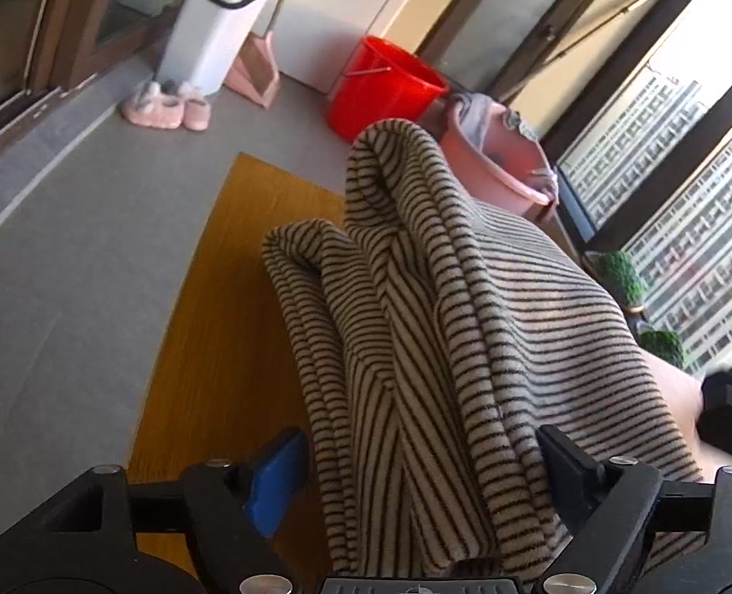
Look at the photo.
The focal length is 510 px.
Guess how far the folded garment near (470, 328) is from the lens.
about 12.5 cm
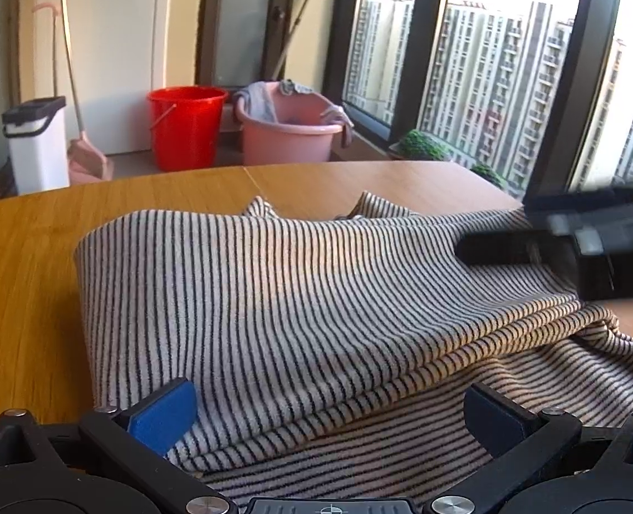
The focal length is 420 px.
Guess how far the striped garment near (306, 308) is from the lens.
about 16.2 cm
